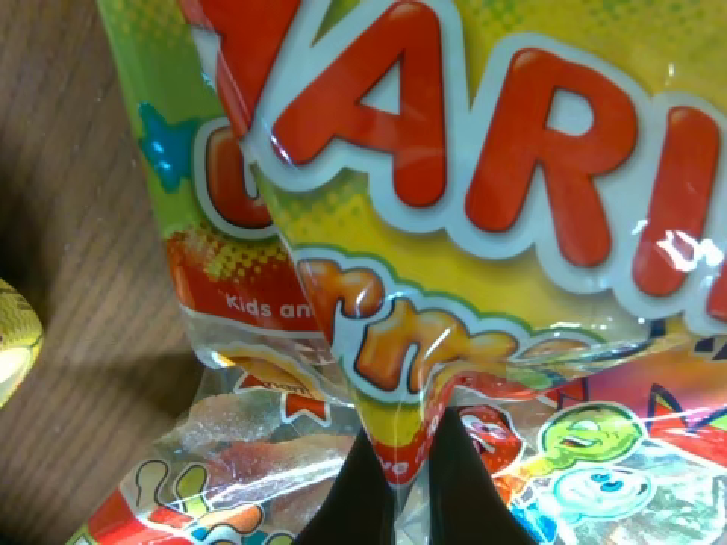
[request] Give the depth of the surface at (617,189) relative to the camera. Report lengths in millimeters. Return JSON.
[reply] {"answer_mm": 61}
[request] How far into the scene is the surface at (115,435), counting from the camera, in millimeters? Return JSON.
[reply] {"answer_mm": 132}
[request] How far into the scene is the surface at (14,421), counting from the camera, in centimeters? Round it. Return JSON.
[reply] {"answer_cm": 14}
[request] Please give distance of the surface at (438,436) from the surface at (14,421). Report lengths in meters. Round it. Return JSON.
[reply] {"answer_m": 0.12}
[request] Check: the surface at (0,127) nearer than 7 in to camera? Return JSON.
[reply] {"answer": true}
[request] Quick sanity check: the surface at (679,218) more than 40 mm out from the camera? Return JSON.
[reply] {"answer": true}
